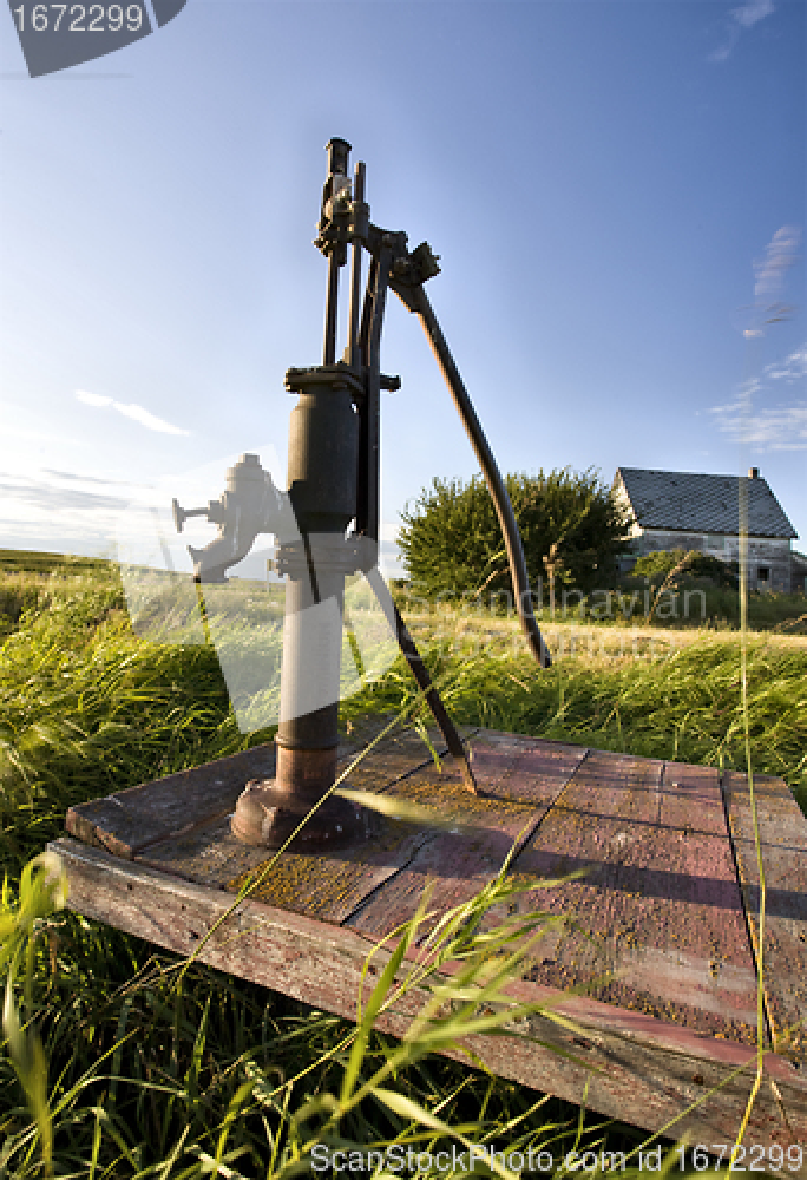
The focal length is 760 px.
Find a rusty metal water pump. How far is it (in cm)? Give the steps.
Location: (336, 515)
Opposite edges: (307, 841), (343, 140)
Size in the image = √((343 − 307)² + (841 − 140)²) = 702 px
True size ≈ 133.6 cm
Depth = focal length × true size / size in the image = 760 × 133.6 / 702 = 144.6 cm
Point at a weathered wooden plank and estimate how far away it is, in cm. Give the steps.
Location: (220, 789)
Opposite edges: (69, 831), (432, 732)
Size in the image = √((432 − 69)² + (831 − 732)²) = 376 px
True size ≈ 76.6 cm
Depth = focal length × true size / size in the image = 760 × 76.6 / 376 = 154.8 cm
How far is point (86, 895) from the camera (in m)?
1.425
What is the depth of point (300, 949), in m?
1.308
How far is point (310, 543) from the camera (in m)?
1.433
